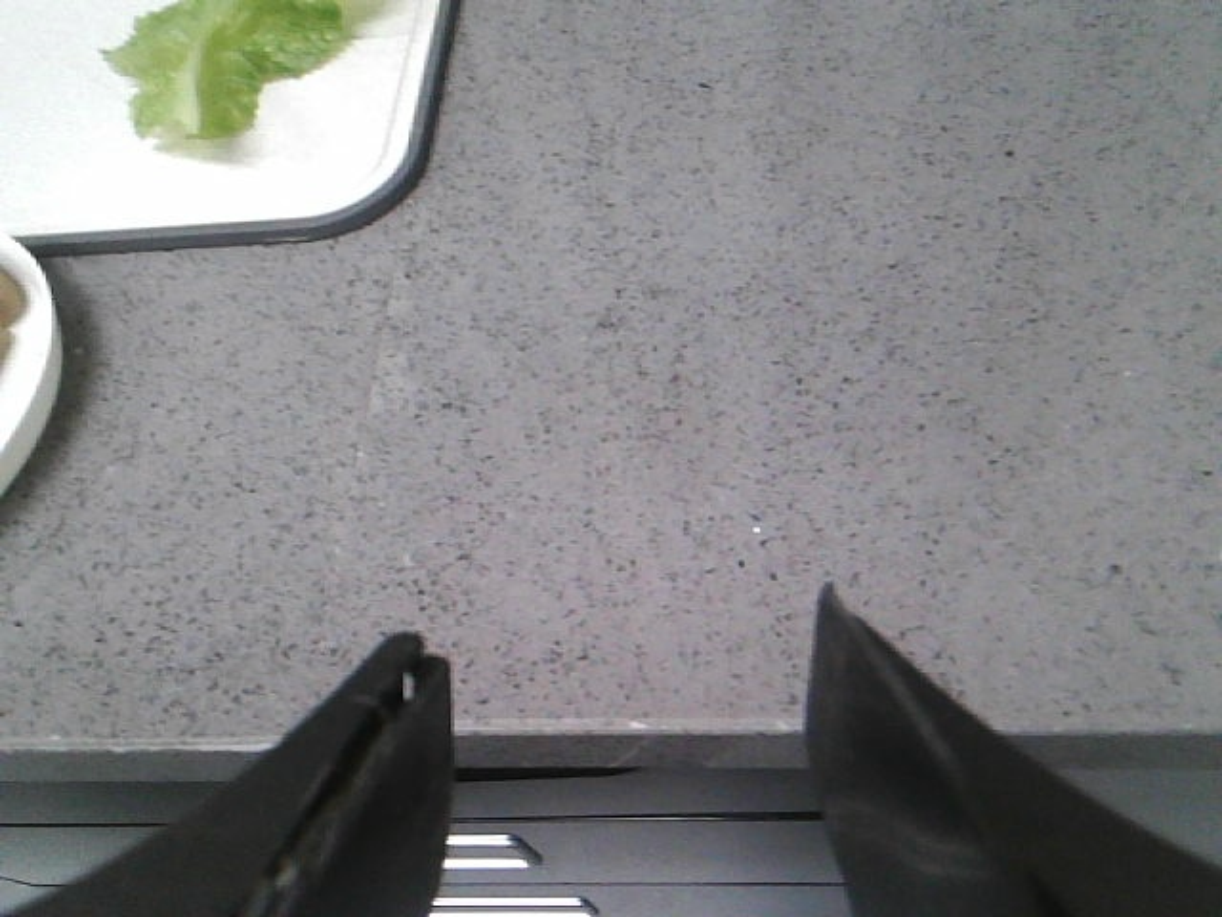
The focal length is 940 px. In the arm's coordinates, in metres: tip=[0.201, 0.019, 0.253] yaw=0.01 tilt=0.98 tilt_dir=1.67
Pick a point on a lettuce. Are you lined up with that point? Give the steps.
Lettuce: at (201, 58)
Going straight down, the gripper lands at: (715, 899)
Gap right in the image ~ -0.193 m
Gap up in the image ~ 0.331 m
Image right, in the arm's axes = (cos(yaw), sin(yaw)) = (cos(0.01), sin(0.01)) = (1.000, 0.010)
Image up, in the arm's axes = (-sin(yaw), cos(yaw)) = (-0.010, 1.000)
Move = gap right * image right + gap up * image up = -0.193 * (1.000, 0.010) + 0.331 * (-0.010, 1.000) = (-0.196, 0.329) m
Target = tip + move = (0.201, 0.019) + (-0.196, 0.329) = (0.005, 0.348) m
Length of the move = sqrt((-0.196)**2 + 0.329**2) = 0.383 m
Lined up (within 0.02 m)? 0.383 >= 0.02, so no
